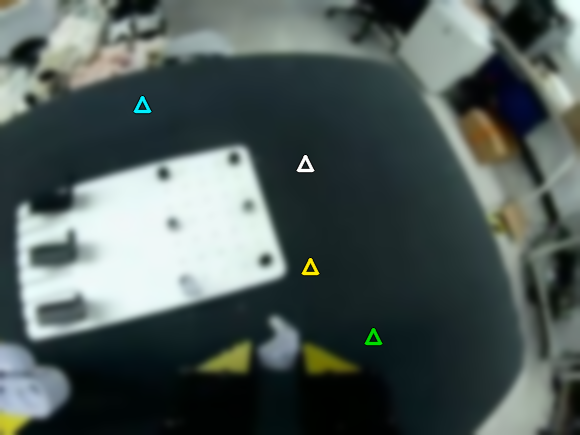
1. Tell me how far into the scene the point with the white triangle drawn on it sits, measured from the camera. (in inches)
13.8in
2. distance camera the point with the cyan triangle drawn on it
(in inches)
12.7in
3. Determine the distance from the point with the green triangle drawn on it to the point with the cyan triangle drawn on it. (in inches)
16.3in
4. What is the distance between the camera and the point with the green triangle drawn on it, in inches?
11.6in
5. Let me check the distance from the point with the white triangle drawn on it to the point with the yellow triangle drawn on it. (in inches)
5.1in
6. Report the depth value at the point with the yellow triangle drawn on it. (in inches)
11.9in
